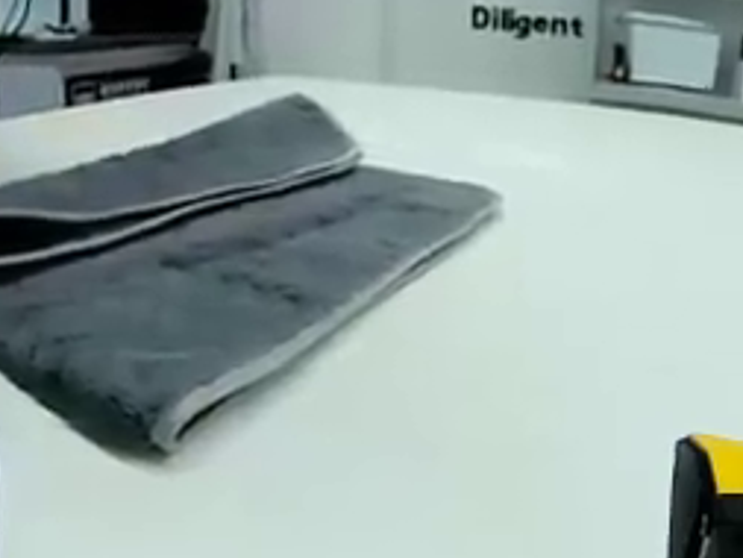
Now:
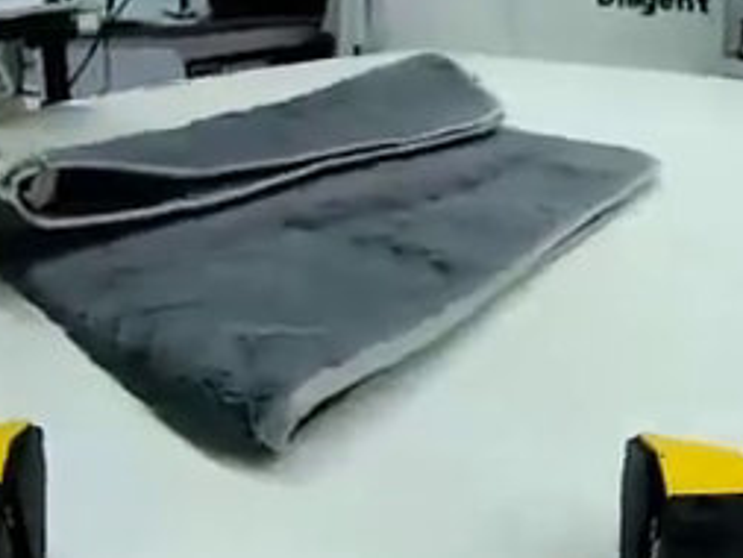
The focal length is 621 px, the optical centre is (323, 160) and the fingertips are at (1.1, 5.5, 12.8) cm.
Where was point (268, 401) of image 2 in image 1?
[158, 412]
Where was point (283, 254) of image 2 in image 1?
[162, 289]
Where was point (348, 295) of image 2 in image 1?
[214, 325]
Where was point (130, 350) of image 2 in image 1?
[45, 373]
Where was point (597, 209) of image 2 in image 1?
[437, 245]
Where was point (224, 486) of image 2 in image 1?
[127, 479]
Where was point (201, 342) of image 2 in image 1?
[103, 365]
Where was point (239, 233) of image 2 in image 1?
[126, 269]
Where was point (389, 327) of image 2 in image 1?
[245, 353]
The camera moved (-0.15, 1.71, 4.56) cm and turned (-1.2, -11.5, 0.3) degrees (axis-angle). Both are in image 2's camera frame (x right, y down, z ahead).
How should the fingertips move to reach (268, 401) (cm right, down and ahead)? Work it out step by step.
In image 1: (158, 412)
Lens distortion: too large to triangulate
Depth by eye ≈ 14.5 cm
Right of the camera ≈ -1.4 cm
Down from the camera ≈ 6.0 cm
Offset = (right, down, depth) - fingertips = (-1.4, 6.0, 14.5) - (1.1, 5.5, 12.8) = (-2.5, 0.5, 1.7) cm
Between the fingers? no
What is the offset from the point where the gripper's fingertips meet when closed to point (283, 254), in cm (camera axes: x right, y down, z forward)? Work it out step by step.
In image 1: (162, 289)
Lens distortion: too large to triangulate
Depth by eye ≈ 23.8 cm
Right of the camera = (x - centre x) · depth / focal length = (283 - 323) · 23.8 / 621 = -1.5 cm
Down from the camera = (y - centre y) · depth / focal length = (254 - 160) · 23.8 / 621 = 3.6 cm
Offset = (right, down, depth) - fingertips = (-1.5, 3.6, 23.8) - (1.1, 5.5, 12.8) = (-2.6, -1.9, 11.0) cm
Between the fingers? no
